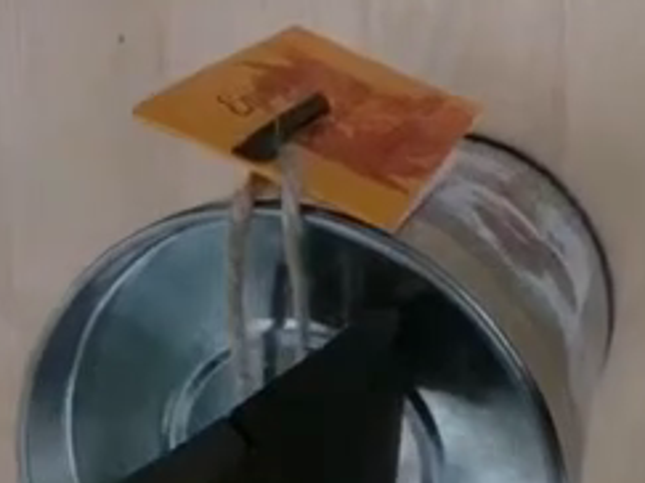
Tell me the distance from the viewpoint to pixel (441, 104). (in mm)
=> 139 mm
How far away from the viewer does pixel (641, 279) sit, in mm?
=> 180 mm
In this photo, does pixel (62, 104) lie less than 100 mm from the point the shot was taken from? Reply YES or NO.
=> NO
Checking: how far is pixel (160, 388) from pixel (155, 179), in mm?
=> 109 mm
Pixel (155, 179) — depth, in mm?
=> 219 mm
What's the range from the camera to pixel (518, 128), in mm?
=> 183 mm
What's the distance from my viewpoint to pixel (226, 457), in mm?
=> 70 mm
